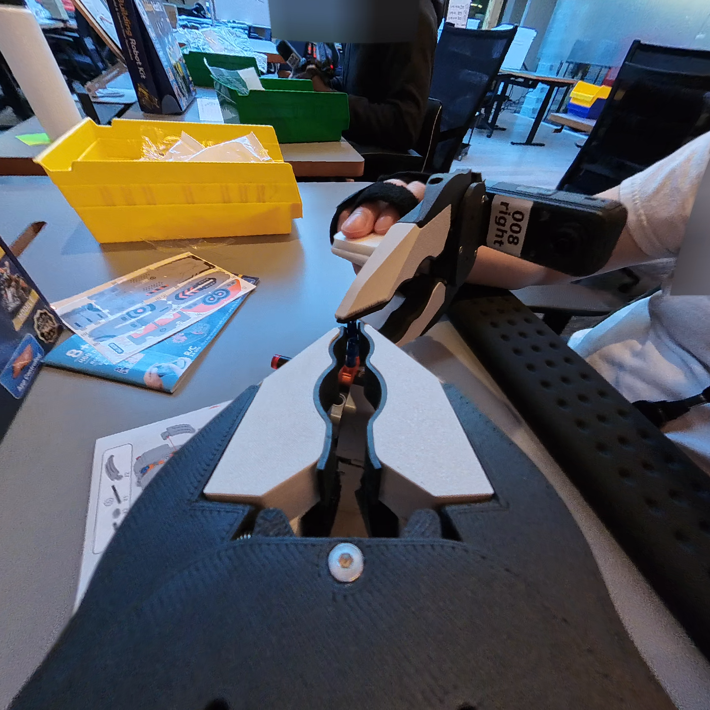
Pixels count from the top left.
Estimate depth: the sticker sheet seen at column 154, row 303. (in centimetres) No need to be exact.
33
camera to the point at column 400, row 65 distance pls
(in centimetres) No need to be exact.
82
Tell me the distance between the camera and the grey desk seen at column 246, row 326. (in centimetres) No need to be exact.
33
Let me know whether the yellow bin seen at column 173, row 192 is farther from the camera than 87 cm.
No.
